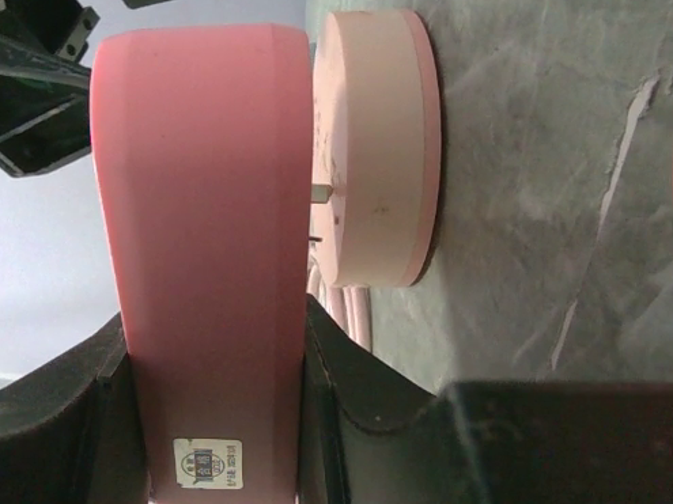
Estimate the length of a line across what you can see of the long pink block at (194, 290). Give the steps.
Real size ≈ 2.9 cm
Endpoints: (118, 290), (303, 290)
Size in the image = 303 - 118 = 185 px
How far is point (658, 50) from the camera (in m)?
0.084
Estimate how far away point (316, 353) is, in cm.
9.9
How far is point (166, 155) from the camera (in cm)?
8.1
